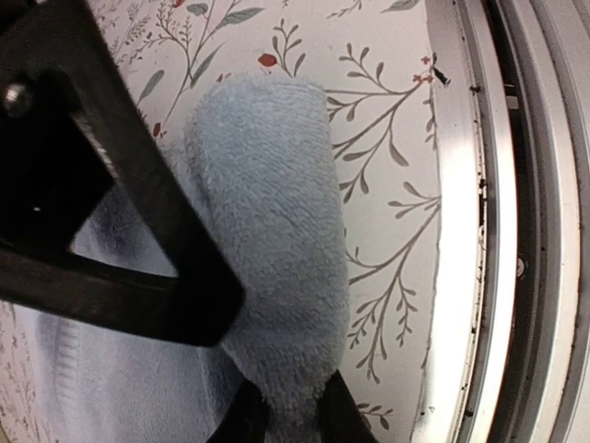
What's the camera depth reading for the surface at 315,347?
It's 79 mm away.
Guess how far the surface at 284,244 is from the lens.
It's about 90 mm away.
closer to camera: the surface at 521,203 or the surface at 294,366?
It's the surface at 294,366.
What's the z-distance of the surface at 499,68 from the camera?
Its depth is about 118 mm.
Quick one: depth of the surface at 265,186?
The camera is 97 mm from the surface at 265,186.
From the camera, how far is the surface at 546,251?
About 94 mm.
